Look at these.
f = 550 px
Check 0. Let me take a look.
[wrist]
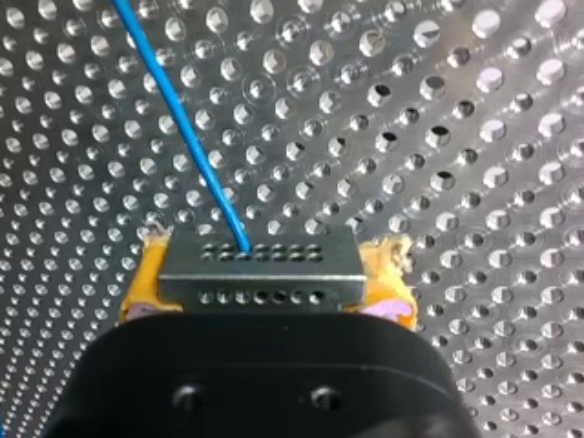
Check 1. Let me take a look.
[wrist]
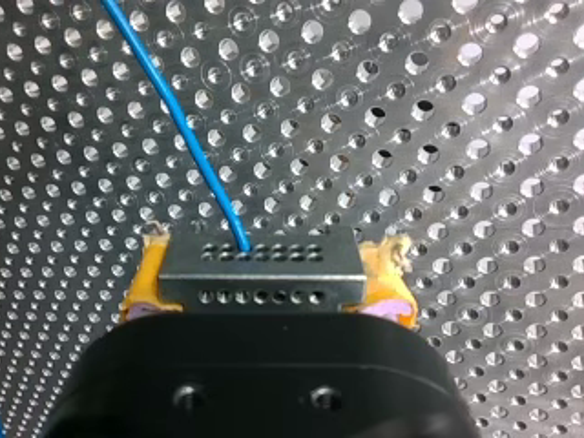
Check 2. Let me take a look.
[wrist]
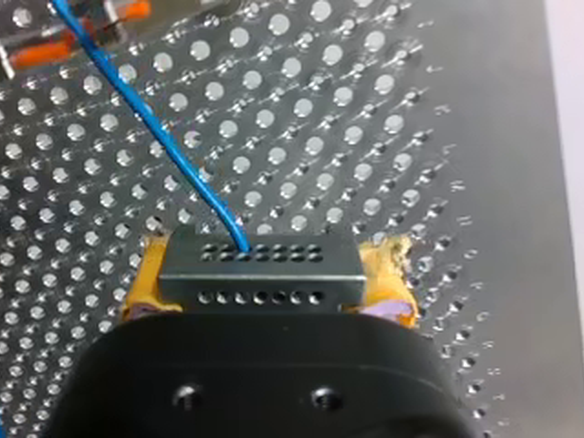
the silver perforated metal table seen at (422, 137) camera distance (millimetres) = 301
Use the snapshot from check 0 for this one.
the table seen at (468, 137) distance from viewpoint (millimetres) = 220
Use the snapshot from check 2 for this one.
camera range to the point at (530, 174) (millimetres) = 302
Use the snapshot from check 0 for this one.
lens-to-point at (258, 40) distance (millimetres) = 224
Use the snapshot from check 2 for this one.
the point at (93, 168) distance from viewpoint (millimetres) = 304
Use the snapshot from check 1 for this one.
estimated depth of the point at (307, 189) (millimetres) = 275
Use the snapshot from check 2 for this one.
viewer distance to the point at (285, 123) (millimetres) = 300
